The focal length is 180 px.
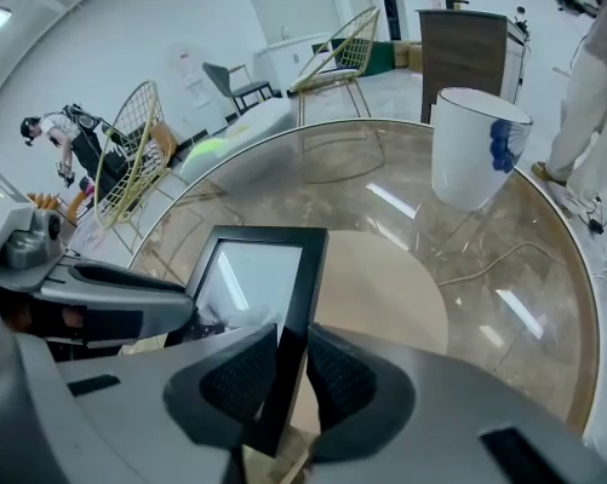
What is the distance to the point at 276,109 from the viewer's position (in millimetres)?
895

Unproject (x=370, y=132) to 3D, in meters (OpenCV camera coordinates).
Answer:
(0.122, -0.197, 0.290)

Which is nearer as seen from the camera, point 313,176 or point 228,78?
point 313,176

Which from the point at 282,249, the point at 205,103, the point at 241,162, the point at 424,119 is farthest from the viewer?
the point at 205,103

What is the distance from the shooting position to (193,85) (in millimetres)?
1517

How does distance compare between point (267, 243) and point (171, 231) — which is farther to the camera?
point (171, 231)

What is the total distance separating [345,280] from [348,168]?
232 mm

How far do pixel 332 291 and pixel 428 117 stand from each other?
4.116ft

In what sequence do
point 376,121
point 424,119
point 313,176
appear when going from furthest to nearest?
point 424,119 > point 313,176 > point 376,121

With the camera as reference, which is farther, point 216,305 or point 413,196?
point 413,196

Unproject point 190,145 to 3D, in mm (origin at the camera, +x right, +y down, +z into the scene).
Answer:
(-1536, -1320, 2064)

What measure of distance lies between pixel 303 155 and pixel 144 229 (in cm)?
149.6

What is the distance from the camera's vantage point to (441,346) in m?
0.256

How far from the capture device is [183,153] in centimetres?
194.7

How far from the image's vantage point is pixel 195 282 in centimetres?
13.0

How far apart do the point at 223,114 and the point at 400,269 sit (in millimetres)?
2805

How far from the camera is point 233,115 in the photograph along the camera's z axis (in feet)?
7.018

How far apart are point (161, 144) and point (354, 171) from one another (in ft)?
7.514

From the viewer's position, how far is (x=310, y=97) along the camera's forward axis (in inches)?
76.34

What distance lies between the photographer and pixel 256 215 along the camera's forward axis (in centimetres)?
40.6

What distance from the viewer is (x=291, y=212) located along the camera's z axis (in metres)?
0.422

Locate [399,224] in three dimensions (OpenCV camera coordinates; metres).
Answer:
(0.204, -0.037, 0.364)

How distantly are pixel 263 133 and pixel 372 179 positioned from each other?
65.7 centimetres
